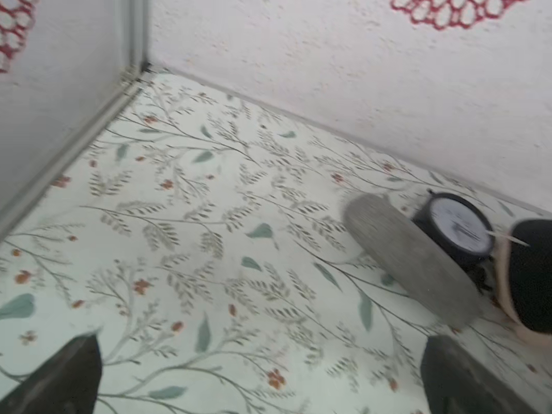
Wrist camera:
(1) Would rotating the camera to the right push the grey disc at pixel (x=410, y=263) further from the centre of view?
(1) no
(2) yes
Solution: 1
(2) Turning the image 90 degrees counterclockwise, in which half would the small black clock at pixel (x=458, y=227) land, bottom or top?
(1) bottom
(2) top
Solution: 2
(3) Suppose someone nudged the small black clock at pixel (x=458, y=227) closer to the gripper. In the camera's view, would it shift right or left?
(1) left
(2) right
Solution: 1
